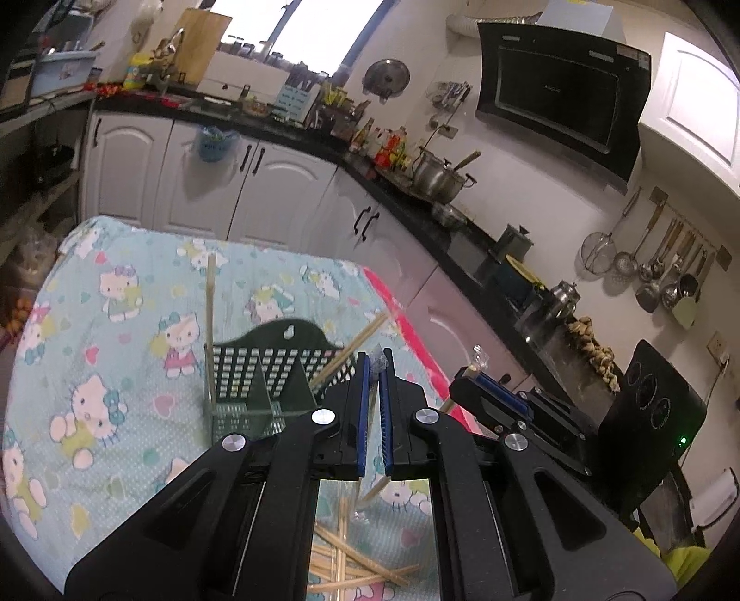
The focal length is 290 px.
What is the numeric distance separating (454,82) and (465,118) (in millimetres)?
369

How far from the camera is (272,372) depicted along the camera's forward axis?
1.048ft

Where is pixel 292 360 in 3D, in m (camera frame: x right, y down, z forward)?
(-0.090, 0.077, 0.320)

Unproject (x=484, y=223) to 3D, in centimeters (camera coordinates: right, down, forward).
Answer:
(55.7, -34.5, 128.0)

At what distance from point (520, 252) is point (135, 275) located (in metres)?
1.208

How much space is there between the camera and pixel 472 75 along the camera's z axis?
1337 mm

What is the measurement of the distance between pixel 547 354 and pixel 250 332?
59.0 centimetres

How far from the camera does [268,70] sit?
3.983 feet

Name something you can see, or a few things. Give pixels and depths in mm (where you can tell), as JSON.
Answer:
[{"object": "black counter", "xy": [416, 204]}, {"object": "Hello Kitty tablecloth", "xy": [107, 324]}, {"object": "dark green perforated utensil basket", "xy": [259, 375], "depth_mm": 288}]

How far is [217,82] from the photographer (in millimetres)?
1127

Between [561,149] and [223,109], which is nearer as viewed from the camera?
[561,149]

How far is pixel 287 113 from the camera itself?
1416 millimetres

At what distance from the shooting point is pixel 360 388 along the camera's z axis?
97 mm

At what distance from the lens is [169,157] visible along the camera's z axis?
2.949 ft

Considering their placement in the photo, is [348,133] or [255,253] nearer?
[255,253]

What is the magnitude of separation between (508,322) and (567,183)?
83.6 centimetres

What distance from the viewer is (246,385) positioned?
0.317 metres

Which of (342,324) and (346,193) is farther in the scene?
(346,193)
